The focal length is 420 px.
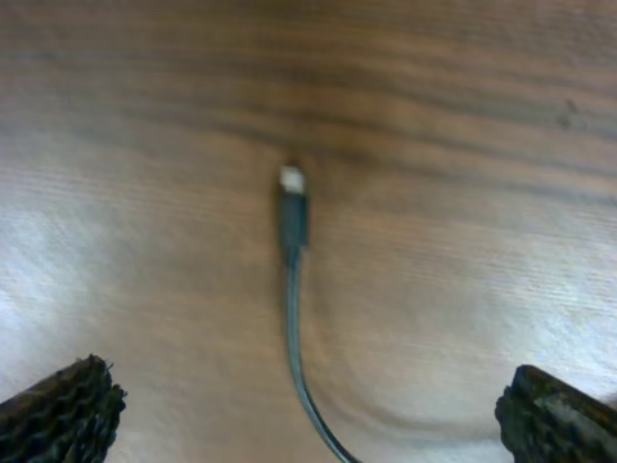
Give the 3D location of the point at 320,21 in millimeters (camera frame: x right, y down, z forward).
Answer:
(4, -60, 118)

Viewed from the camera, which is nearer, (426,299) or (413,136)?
(413,136)

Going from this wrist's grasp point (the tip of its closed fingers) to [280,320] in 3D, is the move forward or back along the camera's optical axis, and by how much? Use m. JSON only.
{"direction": "forward", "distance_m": 0.067}

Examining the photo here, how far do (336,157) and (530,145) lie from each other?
0.059 meters

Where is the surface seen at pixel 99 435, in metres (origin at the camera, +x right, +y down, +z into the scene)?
(-0.044, 0.043, 0.089)

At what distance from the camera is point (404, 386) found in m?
0.168

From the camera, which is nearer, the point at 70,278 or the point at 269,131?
the point at 269,131

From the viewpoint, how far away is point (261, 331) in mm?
164

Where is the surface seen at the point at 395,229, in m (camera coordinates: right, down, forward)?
(0.029, -0.001, 0.141)

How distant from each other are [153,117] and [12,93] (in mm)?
48

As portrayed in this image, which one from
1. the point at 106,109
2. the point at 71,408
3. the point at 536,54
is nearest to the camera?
the point at 71,408

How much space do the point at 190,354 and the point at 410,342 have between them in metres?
0.089

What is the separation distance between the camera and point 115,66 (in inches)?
5.13

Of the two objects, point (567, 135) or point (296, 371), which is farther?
point (296, 371)

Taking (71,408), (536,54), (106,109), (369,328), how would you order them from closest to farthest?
1. (71,408)
2. (536,54)
3. (106,109)
4. (369,328)

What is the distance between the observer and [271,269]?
0.153m

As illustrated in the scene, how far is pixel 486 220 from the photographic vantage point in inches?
5.37

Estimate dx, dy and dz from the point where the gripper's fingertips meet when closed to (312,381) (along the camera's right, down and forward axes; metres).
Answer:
(0.001, 0.027, 0.077)

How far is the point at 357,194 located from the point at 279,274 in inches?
1.64

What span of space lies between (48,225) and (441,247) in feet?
0.471

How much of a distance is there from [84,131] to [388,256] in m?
0.112

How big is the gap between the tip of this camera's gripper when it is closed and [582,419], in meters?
0.052

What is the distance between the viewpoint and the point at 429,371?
163 millimetres

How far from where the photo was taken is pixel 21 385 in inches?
7.58

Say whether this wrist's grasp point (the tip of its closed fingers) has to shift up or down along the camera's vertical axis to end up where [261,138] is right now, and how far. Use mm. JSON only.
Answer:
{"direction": "up", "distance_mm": 64}

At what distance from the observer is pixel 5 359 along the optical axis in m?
0.187

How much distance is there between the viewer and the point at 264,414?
0.183 m
